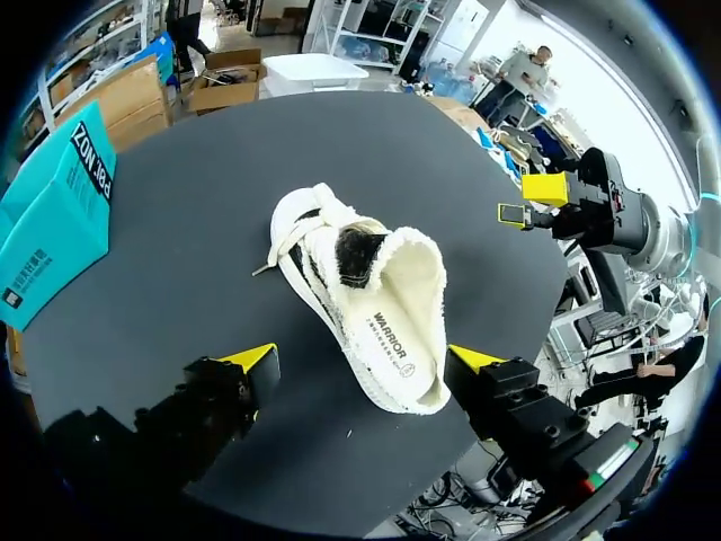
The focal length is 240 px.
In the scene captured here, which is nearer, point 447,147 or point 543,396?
point 543,396

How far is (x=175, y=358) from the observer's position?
16.7 cm

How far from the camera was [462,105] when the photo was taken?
1364 millimetres

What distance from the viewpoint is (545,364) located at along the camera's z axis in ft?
4.04

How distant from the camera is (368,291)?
0.14 m

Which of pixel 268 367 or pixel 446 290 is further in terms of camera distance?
pixel 446 290

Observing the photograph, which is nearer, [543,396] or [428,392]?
[543,396]

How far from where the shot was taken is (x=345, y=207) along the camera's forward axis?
0.663 ft

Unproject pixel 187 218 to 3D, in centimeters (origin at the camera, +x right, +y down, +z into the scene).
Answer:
(-21.6, -5.8, 23.2)

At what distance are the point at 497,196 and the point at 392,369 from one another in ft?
1.43

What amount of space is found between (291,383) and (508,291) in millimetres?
338

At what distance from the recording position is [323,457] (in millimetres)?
171

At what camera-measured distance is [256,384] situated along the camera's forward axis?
0.249 feet

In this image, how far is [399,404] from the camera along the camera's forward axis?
178 millimetres

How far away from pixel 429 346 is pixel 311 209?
17.4 cm

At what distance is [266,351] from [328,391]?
0.14 metres

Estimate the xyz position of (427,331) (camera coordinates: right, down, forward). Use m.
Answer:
(0.060, 0.062, 0.208)

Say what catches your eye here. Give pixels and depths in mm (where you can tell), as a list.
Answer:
- pale insole (389,333): 225 mm
- loose lace (282,242)
- teal shoebox (51,214)
